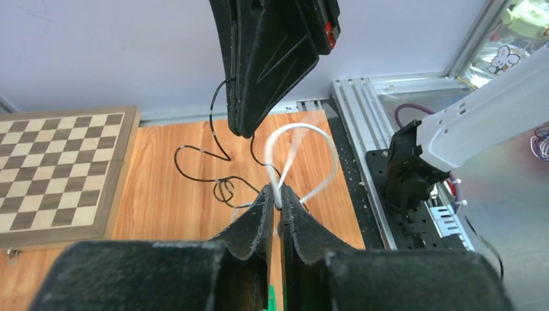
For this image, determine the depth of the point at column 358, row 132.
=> 57.5 cm
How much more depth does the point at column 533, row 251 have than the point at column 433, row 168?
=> 7.2 cm
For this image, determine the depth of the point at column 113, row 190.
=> 47.2 cm
